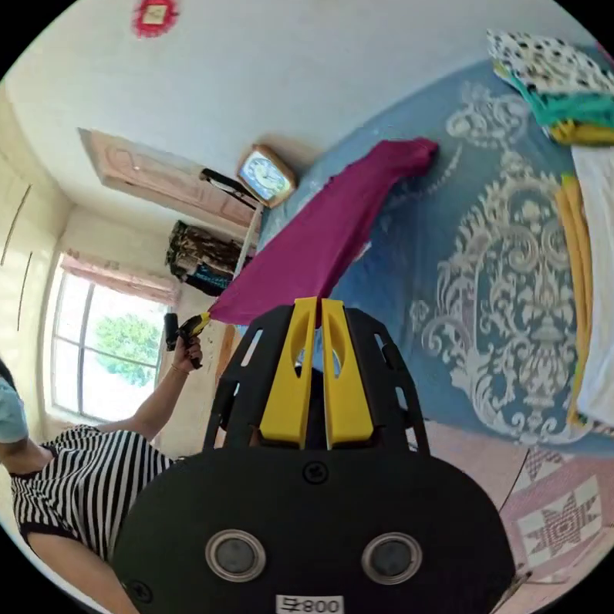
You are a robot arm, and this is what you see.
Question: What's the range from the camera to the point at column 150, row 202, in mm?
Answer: 1888 mm

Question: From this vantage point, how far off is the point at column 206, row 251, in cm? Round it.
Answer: 234 cm

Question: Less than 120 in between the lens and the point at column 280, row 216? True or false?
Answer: true

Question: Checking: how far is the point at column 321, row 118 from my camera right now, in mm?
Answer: 755 mm

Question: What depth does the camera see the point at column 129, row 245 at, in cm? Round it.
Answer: 260 cm

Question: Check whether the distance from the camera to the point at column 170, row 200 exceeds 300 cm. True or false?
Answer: false

